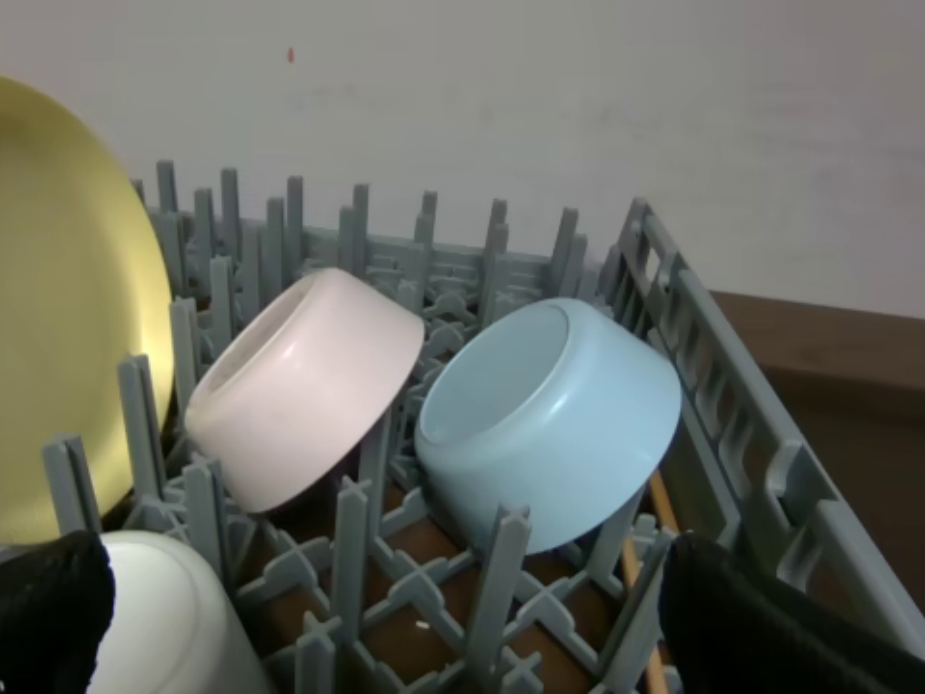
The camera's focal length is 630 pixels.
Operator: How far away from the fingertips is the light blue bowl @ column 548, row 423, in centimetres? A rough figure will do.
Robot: 15
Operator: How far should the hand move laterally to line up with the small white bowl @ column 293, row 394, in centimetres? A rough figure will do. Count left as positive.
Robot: 3
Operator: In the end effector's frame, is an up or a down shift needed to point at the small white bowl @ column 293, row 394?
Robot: down
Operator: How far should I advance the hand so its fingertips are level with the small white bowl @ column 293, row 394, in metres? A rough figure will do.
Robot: 0.13
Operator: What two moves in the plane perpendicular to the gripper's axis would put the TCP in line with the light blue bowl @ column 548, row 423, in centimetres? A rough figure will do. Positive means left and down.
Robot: -6, 5
